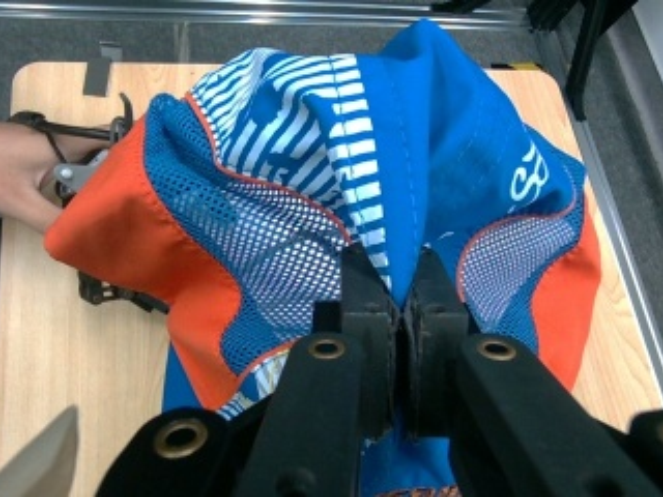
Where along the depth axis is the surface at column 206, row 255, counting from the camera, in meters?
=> About 0.117 m.
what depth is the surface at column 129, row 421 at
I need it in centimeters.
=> About 35.8 cm.
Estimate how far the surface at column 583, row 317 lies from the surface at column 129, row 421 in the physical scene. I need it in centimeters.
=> About 34.3 cm.
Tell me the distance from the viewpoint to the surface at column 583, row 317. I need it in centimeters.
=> About 14.0 cm.
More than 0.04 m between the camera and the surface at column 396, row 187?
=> Yes.
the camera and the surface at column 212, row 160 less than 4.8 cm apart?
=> No.
